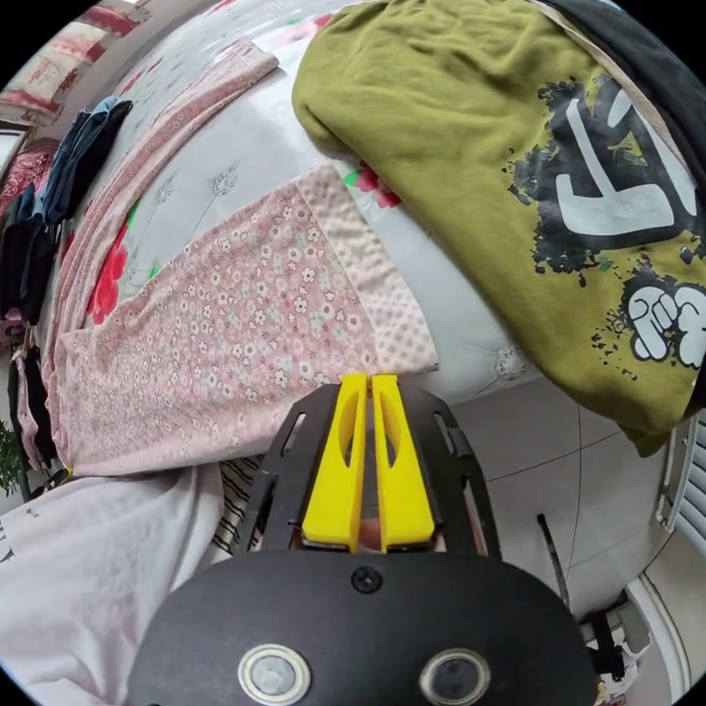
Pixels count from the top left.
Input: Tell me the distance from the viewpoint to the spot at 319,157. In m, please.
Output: 0.199 meters
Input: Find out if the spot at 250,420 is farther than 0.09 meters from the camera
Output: Yes
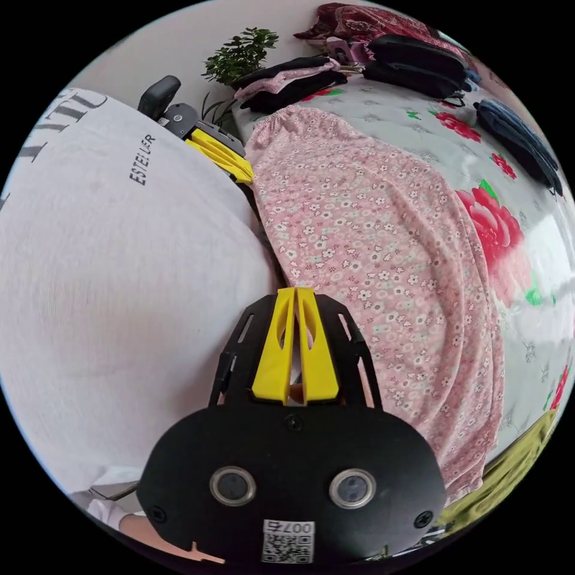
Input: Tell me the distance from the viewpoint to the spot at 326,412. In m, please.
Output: 0.047 meters
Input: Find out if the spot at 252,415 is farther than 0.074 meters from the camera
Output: No
